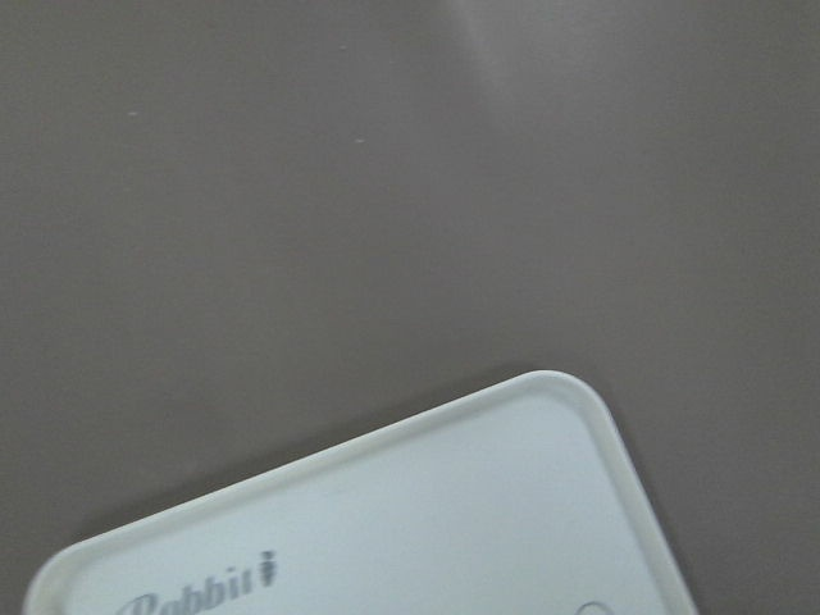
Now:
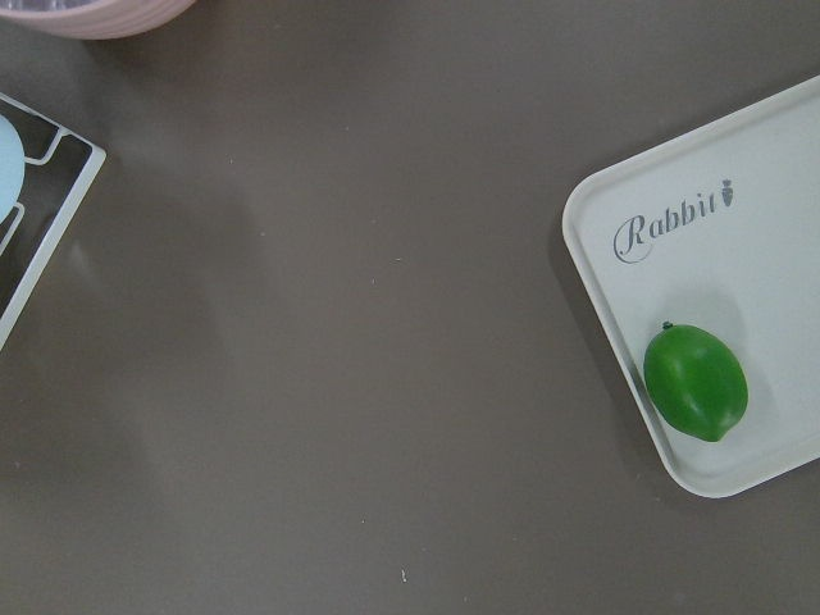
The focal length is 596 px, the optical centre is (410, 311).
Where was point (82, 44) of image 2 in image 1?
out of view
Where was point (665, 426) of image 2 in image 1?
out of view
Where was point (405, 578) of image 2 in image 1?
out of view
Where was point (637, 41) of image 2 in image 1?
[338, 327]
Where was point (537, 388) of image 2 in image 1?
out of view
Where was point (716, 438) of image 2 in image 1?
out of view
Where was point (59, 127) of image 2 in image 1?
out of view
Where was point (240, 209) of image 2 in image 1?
out of view
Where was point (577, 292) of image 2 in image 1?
out of view
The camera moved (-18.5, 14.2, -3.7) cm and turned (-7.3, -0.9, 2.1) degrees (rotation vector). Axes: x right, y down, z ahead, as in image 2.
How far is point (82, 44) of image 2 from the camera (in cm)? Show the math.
Same point in image 1: out of view, so can't triangulate
Depth ≈ 39.2 cm
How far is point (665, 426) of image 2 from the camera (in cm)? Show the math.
Same point in image 1: out of view, so can't triangulate
Depth ≈ 38.4 cm
